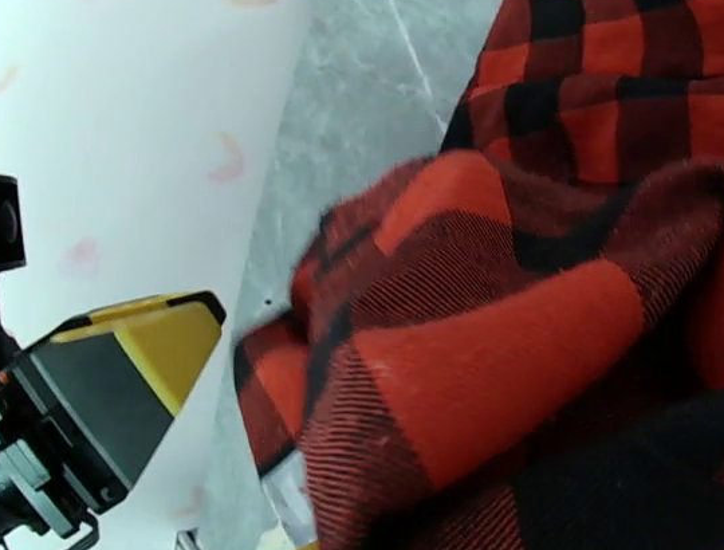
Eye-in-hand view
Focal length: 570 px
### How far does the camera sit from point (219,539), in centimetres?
54.6 cm

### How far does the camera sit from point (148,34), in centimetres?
51.7 cm

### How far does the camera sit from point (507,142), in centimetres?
30.1 cm

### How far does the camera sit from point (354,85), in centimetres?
47.0 cm

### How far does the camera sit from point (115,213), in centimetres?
53.5 cm

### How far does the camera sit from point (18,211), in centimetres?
22.0 cm

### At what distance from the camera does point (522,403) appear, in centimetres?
6.0 cm

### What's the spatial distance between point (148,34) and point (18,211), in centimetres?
37.5 cm

